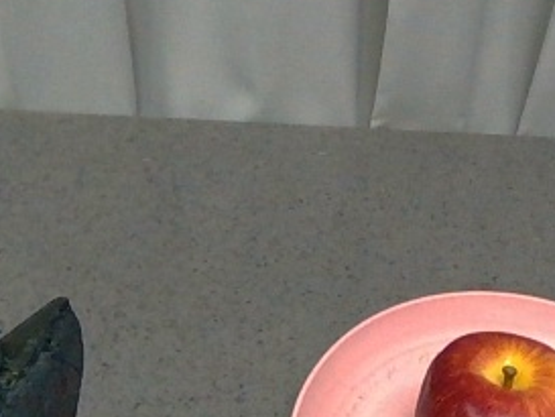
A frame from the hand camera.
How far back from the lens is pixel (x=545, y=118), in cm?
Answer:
About 68.7 cm.
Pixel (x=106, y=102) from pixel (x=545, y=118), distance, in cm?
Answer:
Close to 38.0 cm.
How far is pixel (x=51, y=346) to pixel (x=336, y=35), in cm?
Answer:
roughly 58.5 cm
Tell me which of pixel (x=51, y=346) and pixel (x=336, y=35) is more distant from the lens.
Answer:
Looks like pixel (x=336, y=35).
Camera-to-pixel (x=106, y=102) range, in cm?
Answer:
Approximately 71.0 cm.
